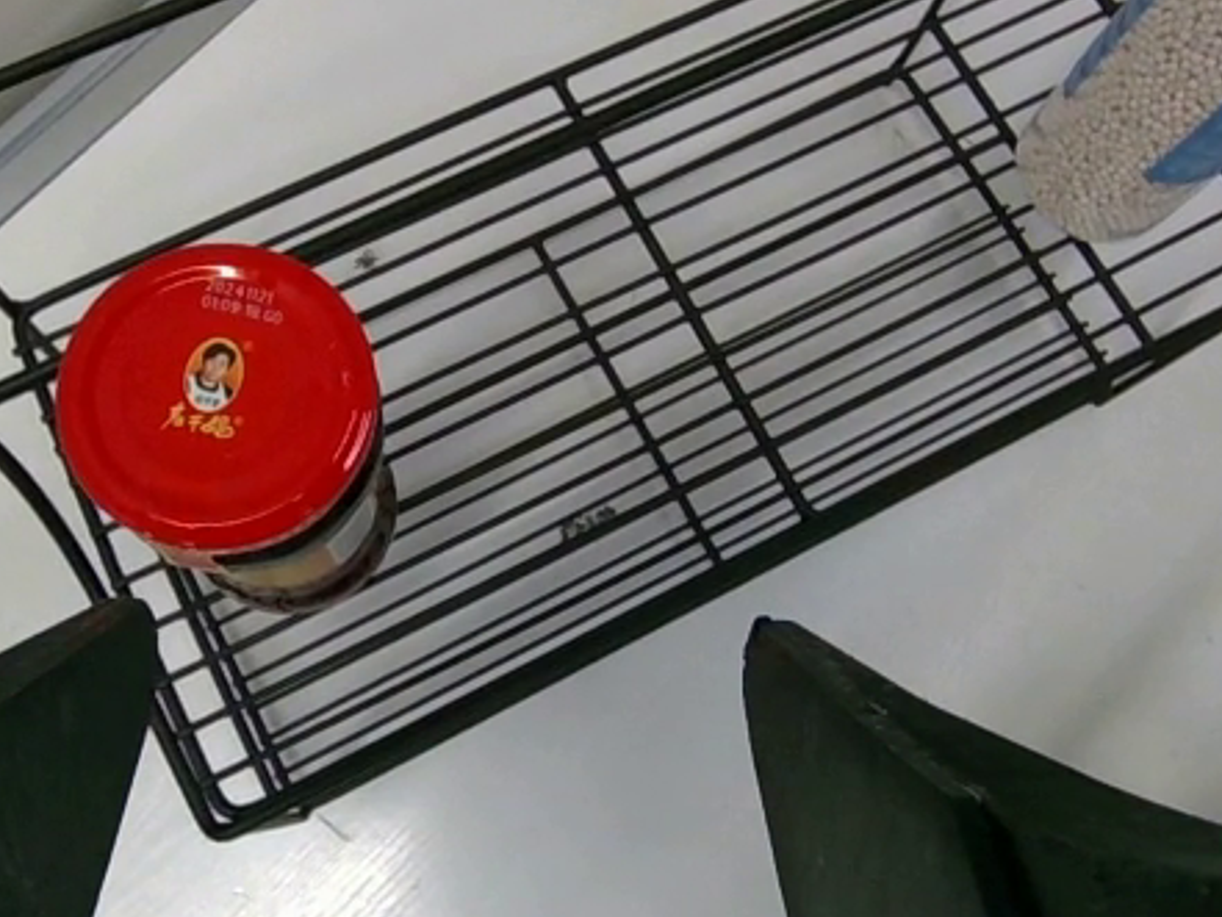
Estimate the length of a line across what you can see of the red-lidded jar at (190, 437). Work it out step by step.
Physical size ≈ 6.3 cm
Edge pixels: (68, 457), (380, 408)
Size in pixels = sqrt((380 - 68)^2 + (457 - 408)^2) = 316 px
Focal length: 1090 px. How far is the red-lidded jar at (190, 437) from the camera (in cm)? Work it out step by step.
Distance = focal length * physical size / size in pixels = 1090 * 6.3 / 316 = 21.7 cm
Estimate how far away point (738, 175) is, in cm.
54.4
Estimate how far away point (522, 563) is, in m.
0.496
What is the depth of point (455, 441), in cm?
50.8
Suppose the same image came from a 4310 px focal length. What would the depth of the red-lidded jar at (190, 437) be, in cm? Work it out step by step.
Distance = focal length * physical size / size in pixels = 4310 * 6.3 / 316 = 85.9 cm
